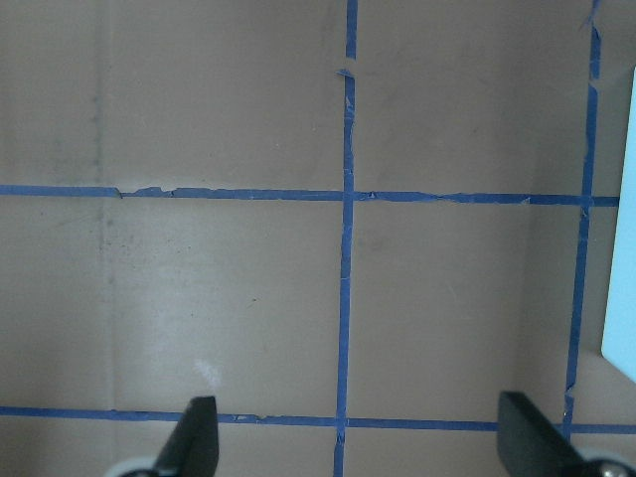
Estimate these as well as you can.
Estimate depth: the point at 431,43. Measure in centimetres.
I'd say 44.5 centimetres.
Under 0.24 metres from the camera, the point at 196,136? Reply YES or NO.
NO
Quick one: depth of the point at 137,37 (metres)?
I'd say 0.452 metres.
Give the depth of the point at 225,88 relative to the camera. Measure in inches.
17.9 inches from the camera.
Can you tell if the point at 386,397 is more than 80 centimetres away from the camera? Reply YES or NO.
NO
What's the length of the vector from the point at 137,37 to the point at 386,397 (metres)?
Around 0.445 metres, point to point.
